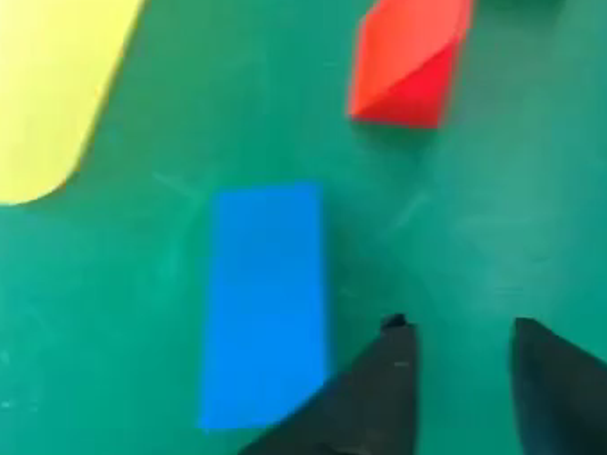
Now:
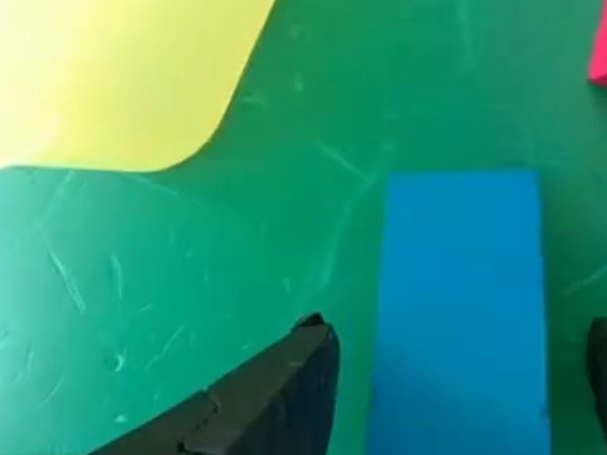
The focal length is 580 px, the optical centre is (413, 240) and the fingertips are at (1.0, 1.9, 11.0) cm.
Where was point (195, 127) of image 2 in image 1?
[56, 166]
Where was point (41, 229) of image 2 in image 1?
out of view
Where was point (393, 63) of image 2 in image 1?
[211, 112]
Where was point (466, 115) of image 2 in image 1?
[268, 145]
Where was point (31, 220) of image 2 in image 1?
out of view
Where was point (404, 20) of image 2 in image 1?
[218, 81]
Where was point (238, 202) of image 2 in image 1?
[94, 222]
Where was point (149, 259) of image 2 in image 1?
[22, 272]
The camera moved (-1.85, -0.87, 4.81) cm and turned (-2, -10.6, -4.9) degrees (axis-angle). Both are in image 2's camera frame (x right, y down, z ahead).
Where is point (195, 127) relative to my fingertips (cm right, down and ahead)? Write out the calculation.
In image 1: (56, 166)
Lens distortion: small
Without the rotation = (56, 166) rotated by (2, 10.6, 4.9) degrees = (196, 129)
Disparity in y = 129 - 127 = 2 px, too small to triangulate
Estimated depth ≈ 12.0 cm
Right of the camera = (x - centre x) * depth / focal length = (195 - 413) * 12.0 / 580 = -4.5 cm
Down from the camera = (y - centre y) * depth / focal length = (127 - 240) * 12.0 / 580 = -2.3 cm
From the fingertips = (right, down, depth) - fingertips = (-4.5, -2.3, 12.0) - (1.0, 1.9, 11.0) = (-5.5, -4.2, 1.0) cm
Would closing now pinch that exact spot? no
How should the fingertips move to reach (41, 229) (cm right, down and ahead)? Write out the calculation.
In image 1: out of view, so can't triangulate
Estimated depth ≈ 13.0 cm
Right of the camera = (x - centre x) * depth / focal length = (41 - 413) * 13.0 / 580 = -8.3 cm
Down from the camera = (y - centre y) * depth / focal length = (229 - 240) * 13.0 / 580 = -0.2 cm
From the fingertips = (right, down, depth) - fingertips = (-8.3, -0.2, 13.0) - (1.0, 1.9, 11.0) = (-9.3, -2.1, 2.0) cm
Would closing now pinch that exact spot? no
